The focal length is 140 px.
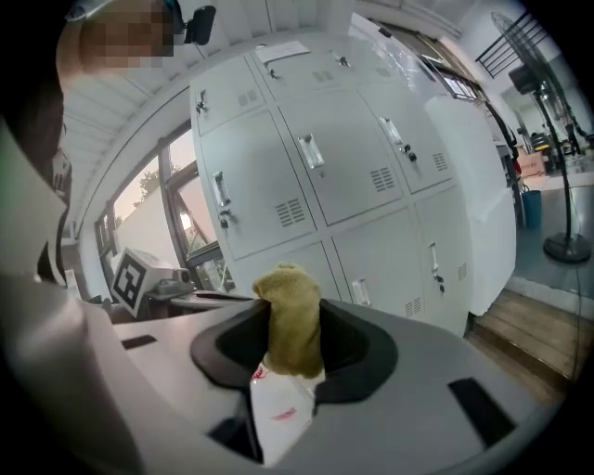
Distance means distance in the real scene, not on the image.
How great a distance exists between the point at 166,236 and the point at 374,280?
1.948 meters

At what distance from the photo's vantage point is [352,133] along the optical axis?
1.153 ft

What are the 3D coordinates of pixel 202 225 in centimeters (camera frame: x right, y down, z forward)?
(-93.5, -7.6, 123.3)

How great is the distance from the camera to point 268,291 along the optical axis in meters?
0.091

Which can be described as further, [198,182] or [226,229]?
[198,182]

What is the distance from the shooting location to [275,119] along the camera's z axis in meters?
0.353

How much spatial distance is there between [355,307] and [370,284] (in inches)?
15.94

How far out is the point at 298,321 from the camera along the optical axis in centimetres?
8.4

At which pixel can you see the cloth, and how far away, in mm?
(290,320), 84 mm

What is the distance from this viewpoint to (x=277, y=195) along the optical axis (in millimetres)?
380

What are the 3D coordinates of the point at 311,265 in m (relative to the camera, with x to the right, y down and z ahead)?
(0.040, 0.094, 0.403)

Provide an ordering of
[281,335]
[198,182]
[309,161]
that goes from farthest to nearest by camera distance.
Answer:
[198,182], [309,161], [281,335]

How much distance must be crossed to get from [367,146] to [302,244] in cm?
35.3

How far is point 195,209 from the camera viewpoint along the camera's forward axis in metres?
1.218

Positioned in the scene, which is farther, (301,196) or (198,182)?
(198,182)

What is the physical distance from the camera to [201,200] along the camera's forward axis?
47.44 inches

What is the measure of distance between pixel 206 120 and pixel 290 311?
602 millimetres

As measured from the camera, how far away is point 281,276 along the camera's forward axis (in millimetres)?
95
